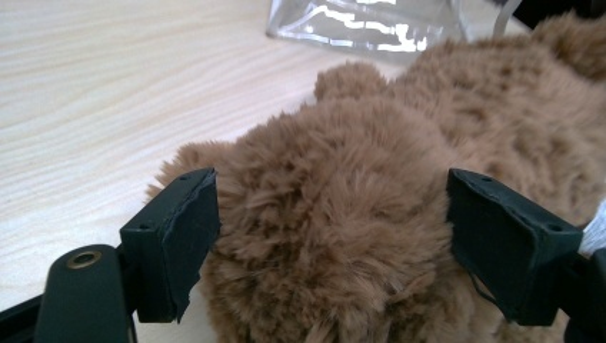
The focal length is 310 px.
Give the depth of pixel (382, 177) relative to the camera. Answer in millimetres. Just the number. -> 106
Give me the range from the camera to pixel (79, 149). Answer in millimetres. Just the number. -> 215
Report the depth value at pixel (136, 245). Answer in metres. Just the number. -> 0.065
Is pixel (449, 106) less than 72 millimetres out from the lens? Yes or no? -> no
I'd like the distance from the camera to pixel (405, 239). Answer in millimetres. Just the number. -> 91
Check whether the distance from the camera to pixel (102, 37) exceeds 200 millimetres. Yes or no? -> yes
